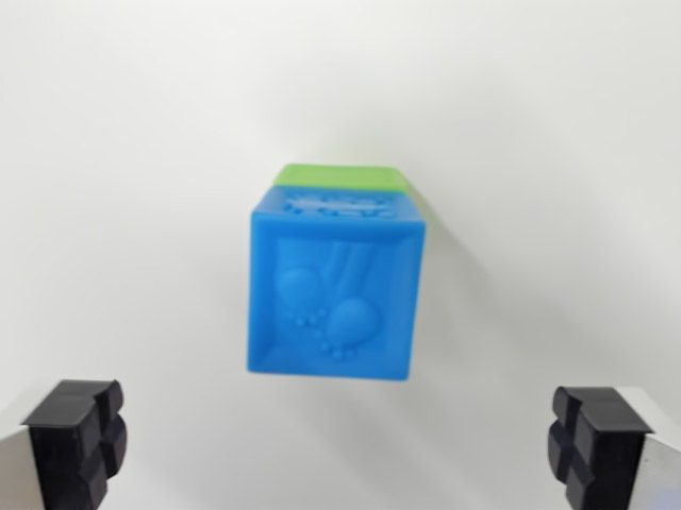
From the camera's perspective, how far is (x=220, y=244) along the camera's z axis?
0.886ft

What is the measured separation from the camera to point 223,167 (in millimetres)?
260

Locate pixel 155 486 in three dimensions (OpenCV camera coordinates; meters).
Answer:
(-0.109, 0.131, 0.308)

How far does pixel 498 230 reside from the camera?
0.888 feet

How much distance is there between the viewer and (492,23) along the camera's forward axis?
0.24 m

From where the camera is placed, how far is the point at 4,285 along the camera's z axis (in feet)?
0.90

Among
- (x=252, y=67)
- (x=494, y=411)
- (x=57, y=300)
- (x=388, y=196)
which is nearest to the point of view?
(x=388, y=196)

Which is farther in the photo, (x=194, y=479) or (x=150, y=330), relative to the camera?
(x=194, y=479)

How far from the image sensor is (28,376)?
28.8cm

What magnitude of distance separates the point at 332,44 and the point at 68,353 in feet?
0.68

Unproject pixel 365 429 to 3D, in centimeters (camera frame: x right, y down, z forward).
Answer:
(0.9, 9.7, 30.1)

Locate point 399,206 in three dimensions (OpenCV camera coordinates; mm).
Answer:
(17, -17, 184)

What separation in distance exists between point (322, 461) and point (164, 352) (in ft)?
0.35

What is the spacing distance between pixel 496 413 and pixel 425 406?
0.131 feet

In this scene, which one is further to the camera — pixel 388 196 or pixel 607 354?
pixel 607 354

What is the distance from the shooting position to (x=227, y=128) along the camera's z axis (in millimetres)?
254

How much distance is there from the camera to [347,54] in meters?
0.25

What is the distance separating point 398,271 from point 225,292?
136mm

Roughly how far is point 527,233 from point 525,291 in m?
0.03

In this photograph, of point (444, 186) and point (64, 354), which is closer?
point (444, 186)

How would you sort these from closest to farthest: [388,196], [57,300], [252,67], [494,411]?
[388,196] < [252,67] < [57,300] < [494,411]

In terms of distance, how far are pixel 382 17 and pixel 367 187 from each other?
0.283 feet

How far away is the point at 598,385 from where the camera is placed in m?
0.30
